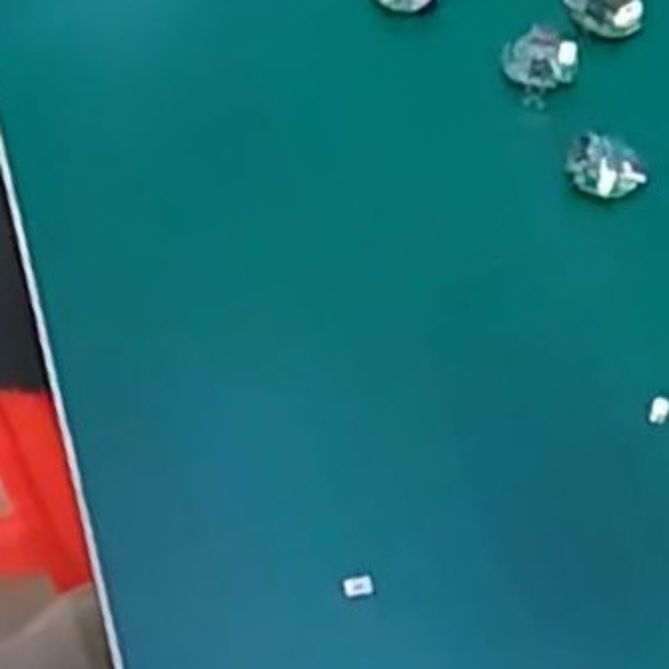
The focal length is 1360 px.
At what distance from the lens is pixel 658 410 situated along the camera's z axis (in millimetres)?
374

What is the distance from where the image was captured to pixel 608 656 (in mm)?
347

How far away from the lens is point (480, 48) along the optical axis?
1.462ft

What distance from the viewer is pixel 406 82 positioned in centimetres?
44.4

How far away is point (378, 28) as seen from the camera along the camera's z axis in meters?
0.455

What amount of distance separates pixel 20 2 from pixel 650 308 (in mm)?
237

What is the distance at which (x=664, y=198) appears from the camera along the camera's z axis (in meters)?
0.411

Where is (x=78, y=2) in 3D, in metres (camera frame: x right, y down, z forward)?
(-0.086, -0.112, 0.476)

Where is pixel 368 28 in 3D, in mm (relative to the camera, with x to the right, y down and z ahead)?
(12, -100, 454)

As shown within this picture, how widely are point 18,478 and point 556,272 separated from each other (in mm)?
633

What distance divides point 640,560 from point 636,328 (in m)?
0.070

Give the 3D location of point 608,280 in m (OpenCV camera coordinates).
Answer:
(0.081, -0.016, 0.399)

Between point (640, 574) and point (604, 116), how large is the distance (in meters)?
0.152

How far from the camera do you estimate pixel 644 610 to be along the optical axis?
0.351 metres

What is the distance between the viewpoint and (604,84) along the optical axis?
1.437 feet

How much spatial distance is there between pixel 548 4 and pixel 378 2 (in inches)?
2.21

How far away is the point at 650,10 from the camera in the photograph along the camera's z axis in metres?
0.456
